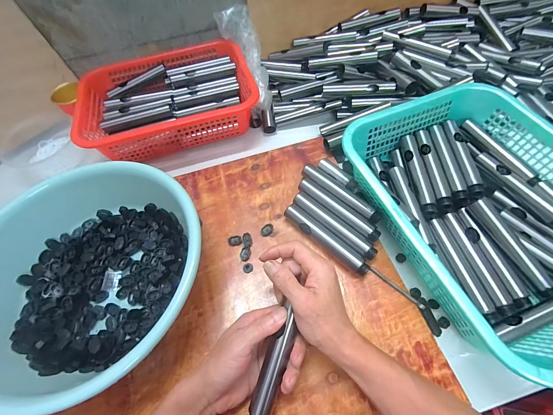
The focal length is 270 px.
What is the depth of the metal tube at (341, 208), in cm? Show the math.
Edge pixels: (300, 181), (378, 238)
Actual size ≈ 15.7 cm
Size in the image = √((378 - 300)² + (238 - 181)²) = 97 px
Depth = focal length · actual size / size in the image = 270 · 15.7 / 97 = 43.7 cm
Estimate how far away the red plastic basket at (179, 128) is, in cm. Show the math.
Edge pixels: (70, 131), (258, 87)
Actual size ≈ 40.6 cm
Size in the image = √((258 - 70)² + (131 - 87)²) = 193 px
Depth = focal length · actual size / size in the image = 270 · 40.6 / 193 = 56.8 cm
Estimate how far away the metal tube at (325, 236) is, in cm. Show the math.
Edge pixels: (286, 209), (366, 272)
Actual size ≈ 15.8 cm
Size in the image = √((366 - 286)² + (272 - 209)²) = 102 px
Depth = focal length · actual size / size in the image = 270 · 15.8 / 102 = 41.8 cm
